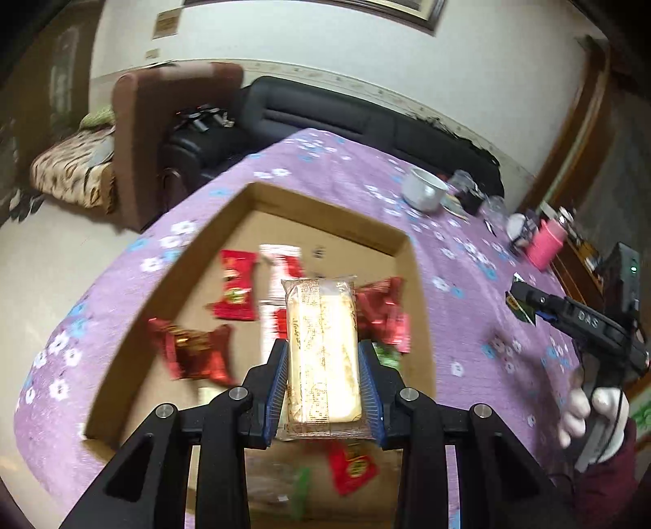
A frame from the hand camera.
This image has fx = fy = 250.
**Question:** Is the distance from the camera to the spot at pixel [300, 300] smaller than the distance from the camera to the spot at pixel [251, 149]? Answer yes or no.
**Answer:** Yes

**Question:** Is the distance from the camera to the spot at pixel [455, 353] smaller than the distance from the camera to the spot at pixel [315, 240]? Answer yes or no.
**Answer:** Yes

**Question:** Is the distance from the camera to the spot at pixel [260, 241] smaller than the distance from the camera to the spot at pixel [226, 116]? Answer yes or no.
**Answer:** Yes

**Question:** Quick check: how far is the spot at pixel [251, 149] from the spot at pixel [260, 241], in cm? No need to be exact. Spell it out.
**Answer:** One hundred thirty centimetres

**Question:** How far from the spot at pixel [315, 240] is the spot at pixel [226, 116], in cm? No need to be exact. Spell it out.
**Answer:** One hundred forty-seven centimetres

